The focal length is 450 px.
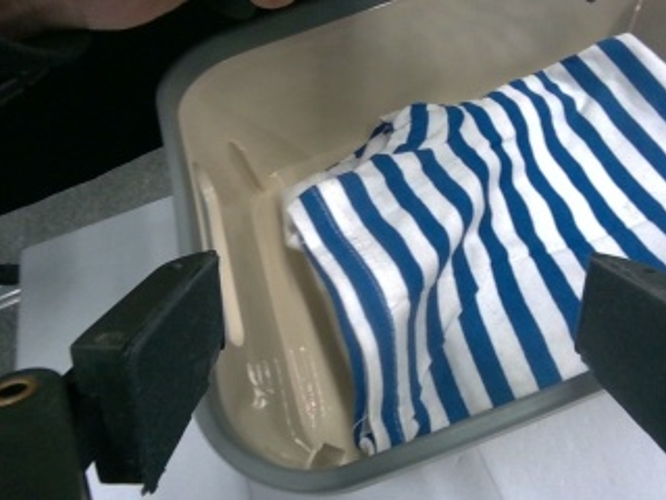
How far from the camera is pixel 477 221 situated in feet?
0.629

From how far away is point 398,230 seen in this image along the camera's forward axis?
0.179 meters

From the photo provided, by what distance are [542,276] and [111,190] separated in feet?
4.338

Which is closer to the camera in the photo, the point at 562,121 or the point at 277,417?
the point at 277,417

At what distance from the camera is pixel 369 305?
15.3 centimetres

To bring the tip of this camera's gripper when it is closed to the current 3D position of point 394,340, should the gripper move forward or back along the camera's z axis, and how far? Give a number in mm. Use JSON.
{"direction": "forward", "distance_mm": 40}

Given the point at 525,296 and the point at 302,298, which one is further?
the point at 302,298

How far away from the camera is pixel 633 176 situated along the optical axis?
0.668 ft

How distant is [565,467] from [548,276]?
0.240 feet

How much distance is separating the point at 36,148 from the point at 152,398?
1.117 metres

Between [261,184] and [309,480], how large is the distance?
0.612 ft

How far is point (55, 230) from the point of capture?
1.260 m

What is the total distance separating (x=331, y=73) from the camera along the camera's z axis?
0.763 feet

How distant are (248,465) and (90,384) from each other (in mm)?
54

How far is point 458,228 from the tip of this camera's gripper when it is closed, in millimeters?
78

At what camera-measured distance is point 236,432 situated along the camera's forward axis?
116 millimetres

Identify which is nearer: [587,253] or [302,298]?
[587,253]

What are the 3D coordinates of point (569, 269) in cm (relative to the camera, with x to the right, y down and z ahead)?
(9.7, 0.8, 18.0)

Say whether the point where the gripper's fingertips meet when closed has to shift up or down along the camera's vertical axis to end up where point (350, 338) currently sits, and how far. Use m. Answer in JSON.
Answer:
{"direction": "down", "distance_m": 0.023}

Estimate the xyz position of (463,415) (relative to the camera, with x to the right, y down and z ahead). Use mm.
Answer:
(50, 63, 169)

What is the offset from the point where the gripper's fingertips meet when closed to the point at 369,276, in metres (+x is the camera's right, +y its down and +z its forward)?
(-0.002, 0.003, 0.049)

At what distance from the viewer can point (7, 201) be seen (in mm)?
1123

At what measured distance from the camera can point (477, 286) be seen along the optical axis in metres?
0.183

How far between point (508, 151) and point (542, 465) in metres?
0.137

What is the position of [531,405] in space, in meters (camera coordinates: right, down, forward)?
(0.045, 0.035, 0.100)

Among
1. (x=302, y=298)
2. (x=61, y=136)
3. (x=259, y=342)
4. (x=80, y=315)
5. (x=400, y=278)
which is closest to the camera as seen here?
(x=400, y=278)

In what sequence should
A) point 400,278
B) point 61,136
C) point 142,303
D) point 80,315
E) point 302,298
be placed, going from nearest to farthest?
point 142,303
point 400,278
point 302,298
point 80,315
point 61,136
